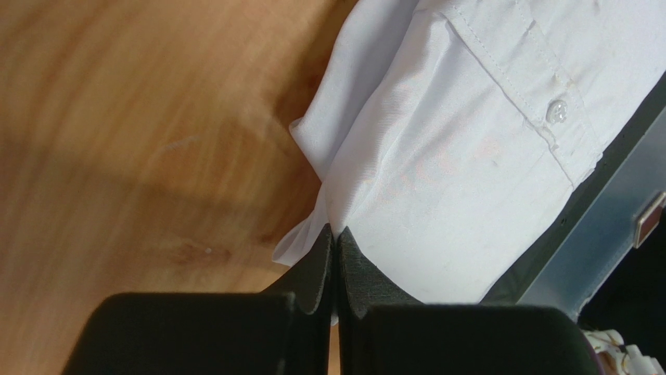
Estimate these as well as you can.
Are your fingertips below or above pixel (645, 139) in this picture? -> Below
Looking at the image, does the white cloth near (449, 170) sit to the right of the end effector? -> Yep
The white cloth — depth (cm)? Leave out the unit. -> 18.8
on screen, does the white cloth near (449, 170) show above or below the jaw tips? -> Above
